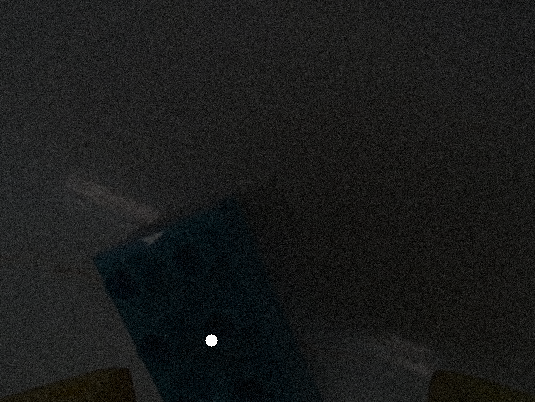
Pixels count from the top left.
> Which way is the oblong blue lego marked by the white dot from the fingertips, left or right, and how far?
left: 1.5 cm
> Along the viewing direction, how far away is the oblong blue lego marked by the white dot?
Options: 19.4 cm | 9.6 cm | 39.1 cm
9.6 cm
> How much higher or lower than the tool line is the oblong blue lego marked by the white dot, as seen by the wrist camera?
up: 0.8 cm
